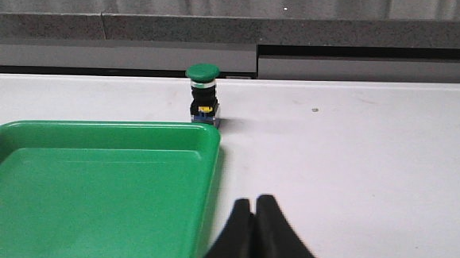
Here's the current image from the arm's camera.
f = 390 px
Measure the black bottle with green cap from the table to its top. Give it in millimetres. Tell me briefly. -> I'd say 77 mm.
